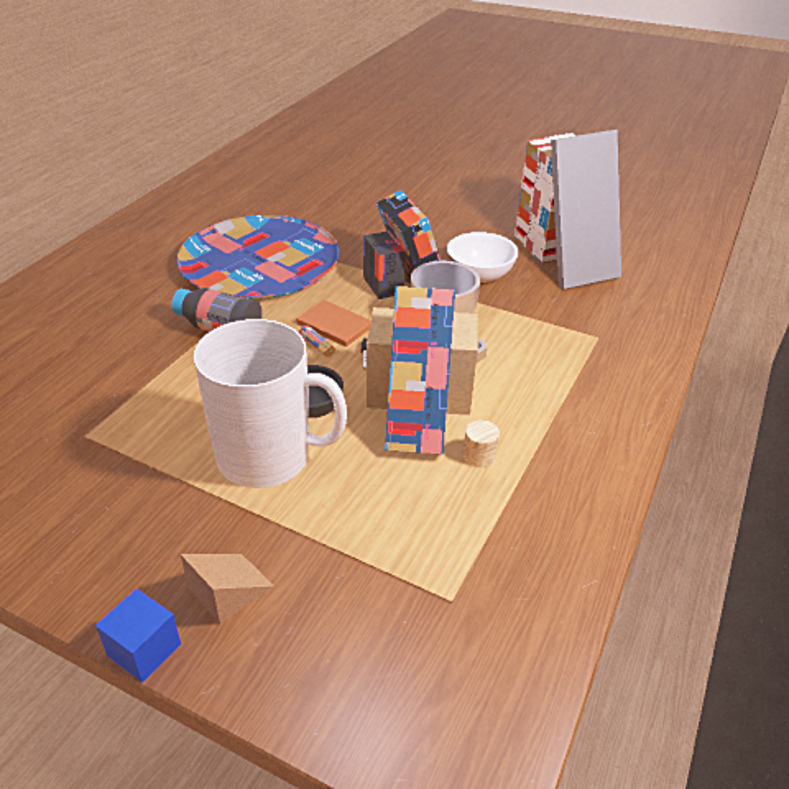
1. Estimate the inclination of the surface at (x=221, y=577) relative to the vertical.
50 degrees
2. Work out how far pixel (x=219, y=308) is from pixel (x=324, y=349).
124mm
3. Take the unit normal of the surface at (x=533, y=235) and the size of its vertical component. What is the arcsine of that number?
0 degrees
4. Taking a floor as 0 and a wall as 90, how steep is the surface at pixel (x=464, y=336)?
0 degrees
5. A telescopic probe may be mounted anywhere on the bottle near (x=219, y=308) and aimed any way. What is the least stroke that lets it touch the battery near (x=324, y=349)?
46mm
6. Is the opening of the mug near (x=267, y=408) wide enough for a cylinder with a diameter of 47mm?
yes
